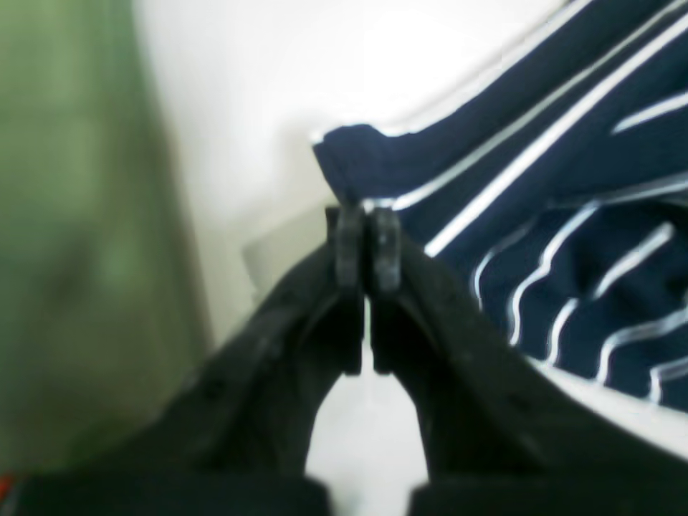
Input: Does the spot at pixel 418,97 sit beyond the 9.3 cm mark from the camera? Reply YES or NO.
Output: YES.
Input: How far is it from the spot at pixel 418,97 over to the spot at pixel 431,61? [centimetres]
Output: 1.7 cm.
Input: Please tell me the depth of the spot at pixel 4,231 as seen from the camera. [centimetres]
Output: 19.8 cm.
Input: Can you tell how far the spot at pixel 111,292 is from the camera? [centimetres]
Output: 20.6 cm.
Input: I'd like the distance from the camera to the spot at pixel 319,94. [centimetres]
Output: 19.3 cm.
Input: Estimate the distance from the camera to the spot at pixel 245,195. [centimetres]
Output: 20.6 cm.
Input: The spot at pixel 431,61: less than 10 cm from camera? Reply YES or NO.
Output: NO.
